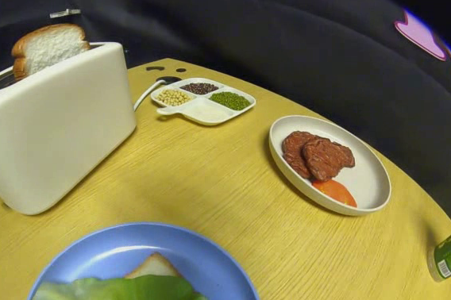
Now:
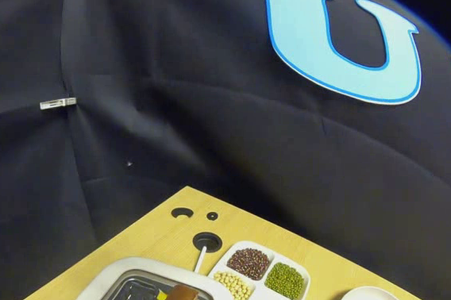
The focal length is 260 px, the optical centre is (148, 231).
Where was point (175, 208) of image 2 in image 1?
[150, 66]
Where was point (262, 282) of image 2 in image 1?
[204, 96]
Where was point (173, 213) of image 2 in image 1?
[147, 68]
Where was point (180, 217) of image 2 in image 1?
[152, 70]
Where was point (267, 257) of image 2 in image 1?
[218, 87]
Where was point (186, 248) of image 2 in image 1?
[147, 88]
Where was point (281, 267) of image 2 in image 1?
[229, 93]
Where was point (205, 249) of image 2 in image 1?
[162, 81]
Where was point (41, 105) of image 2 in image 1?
[51, 15]
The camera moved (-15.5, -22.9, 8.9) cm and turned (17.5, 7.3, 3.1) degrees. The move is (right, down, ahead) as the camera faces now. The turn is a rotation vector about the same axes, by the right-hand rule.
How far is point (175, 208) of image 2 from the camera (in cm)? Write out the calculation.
In image 1: (150, 66)
Lens distortion: too large to triangulate
Depth by eye ≈ 58.2 cm
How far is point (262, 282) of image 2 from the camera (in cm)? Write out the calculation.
In image 1: (204, 96)
Lens distortion: too large to triangulate
Depth by eye ≈ 37.7 cm
